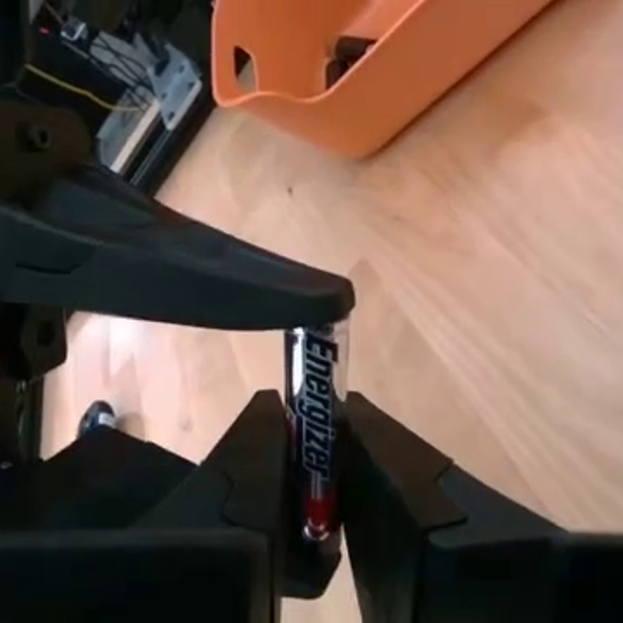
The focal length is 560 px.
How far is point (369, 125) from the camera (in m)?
0.257
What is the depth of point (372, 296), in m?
0.249
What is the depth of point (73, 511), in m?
0.108
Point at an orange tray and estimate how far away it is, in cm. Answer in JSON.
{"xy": [435, 35], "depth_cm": 22.7}
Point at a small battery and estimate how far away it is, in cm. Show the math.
Pixel: (317, 345)
Edges: (316, 327), (316, 540)
Size in pixels = 540 - 327 = 213 px
Real size ≈ 3.4 cm
Depth = focal length * real size / size in pixels = 560 * 3.4 / 213 = 8.9 cm
